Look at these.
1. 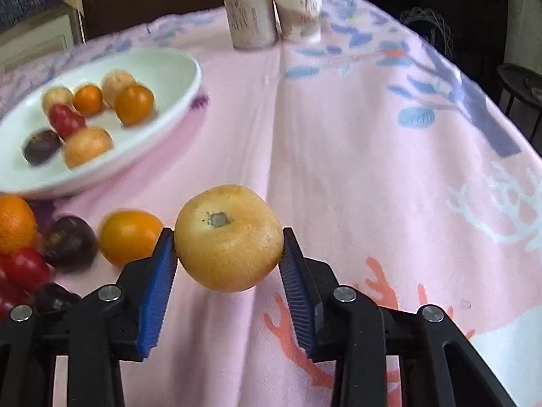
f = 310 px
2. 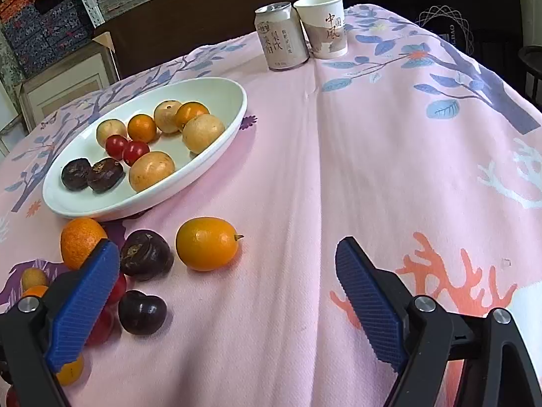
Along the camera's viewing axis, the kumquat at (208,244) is one hundred eighty-three millimetres out.
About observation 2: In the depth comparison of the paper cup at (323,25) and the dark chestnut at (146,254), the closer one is the dark chestnut.
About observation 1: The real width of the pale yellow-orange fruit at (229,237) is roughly thirty-nine millimetres.
